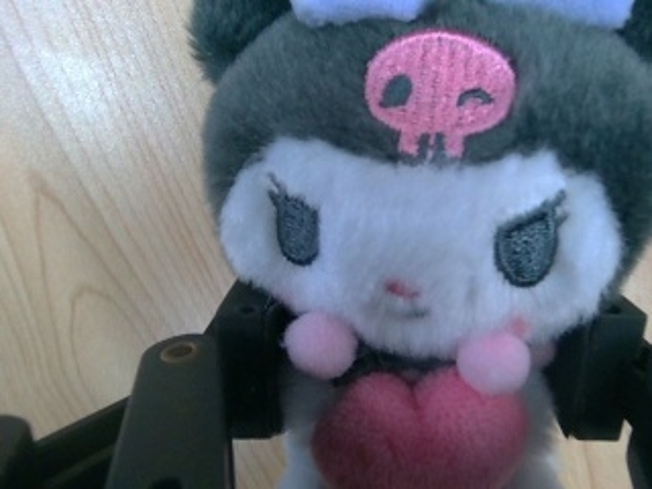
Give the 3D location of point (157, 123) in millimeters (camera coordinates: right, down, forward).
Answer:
(-42, -31, 116)

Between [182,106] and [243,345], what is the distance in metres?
0.069

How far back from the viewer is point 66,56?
11.5 centimetres

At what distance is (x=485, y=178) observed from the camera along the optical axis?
6.0 centimetres

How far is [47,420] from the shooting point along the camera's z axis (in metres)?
0.139

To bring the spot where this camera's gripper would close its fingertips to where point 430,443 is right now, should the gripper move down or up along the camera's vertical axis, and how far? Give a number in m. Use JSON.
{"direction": "down", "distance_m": 0.021}

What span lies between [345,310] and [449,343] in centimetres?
1.7

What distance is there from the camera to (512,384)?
0.214 feet

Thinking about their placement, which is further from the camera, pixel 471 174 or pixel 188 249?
pixel 188 249

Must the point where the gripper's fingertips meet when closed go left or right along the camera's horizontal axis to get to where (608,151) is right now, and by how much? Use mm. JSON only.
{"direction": "right", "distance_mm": 19}

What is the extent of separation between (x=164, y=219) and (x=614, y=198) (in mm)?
105

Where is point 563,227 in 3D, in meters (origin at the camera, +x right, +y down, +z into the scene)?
(0.034, -0.002, 0.061)

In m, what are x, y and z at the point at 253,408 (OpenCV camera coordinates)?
(-0.012, 0.029, 0.079)

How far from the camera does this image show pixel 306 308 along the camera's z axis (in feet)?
0.244

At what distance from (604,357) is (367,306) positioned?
0.041 meters

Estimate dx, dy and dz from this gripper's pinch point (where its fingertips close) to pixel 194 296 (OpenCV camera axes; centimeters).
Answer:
(-5.5, 0.6, 1.5)

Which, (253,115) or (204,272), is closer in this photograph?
(253,115)

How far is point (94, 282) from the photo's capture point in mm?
128

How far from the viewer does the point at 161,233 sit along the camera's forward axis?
0.123m

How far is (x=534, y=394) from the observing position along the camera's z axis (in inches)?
2.94

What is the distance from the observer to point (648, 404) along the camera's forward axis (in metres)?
0.064

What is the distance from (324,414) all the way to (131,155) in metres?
0.085

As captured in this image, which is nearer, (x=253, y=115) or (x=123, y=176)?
(x=253, y=115)

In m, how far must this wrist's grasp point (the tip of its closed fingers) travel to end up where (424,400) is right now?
0.047
